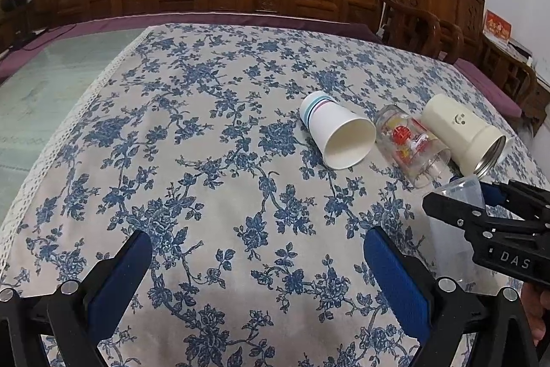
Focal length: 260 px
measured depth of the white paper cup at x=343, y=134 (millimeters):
281
